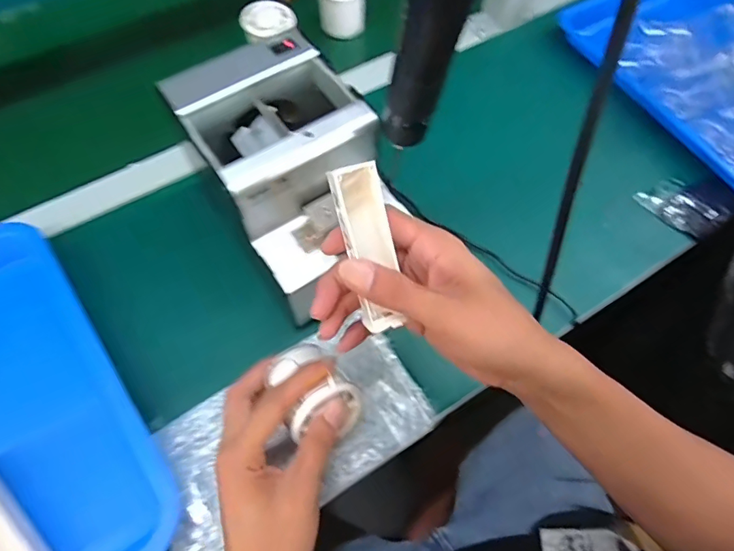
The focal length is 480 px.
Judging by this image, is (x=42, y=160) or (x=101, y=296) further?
(x=42, y=160)

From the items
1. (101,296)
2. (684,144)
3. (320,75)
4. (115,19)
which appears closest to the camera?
(320,75)

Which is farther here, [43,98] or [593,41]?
[43,98]

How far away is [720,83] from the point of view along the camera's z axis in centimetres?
51.7

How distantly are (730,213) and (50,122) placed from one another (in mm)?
1205

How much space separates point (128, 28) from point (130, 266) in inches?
30.25

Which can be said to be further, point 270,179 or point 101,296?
point 101,296

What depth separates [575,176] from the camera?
0.24 meters

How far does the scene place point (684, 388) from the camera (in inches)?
23.00

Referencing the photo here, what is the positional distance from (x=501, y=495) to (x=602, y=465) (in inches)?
10.77

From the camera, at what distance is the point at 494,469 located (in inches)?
23.19

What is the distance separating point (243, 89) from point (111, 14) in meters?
0.81

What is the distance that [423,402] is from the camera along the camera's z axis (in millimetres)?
406

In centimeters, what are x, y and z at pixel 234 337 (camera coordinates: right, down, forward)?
(-14.5, 6.8, 52.4)

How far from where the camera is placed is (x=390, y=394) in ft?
1.34

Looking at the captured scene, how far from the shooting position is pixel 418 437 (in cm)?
39.3

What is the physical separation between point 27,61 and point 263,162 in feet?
3.12

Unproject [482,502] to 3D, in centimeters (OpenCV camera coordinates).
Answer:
(13.6, 26.7, 56.3)

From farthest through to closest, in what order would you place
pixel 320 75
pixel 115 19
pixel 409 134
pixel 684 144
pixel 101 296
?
pixel 115 19 → pixel 684 144 → pixel 101 296 → pixel 320 75 → pixel 409 134

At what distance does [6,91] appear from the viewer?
96.3 cm

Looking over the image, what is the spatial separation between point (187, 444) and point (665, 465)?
0.34 metres

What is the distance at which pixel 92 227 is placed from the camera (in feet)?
1.55

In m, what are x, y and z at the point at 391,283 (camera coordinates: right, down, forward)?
(0.014, 0.005, 0.275)
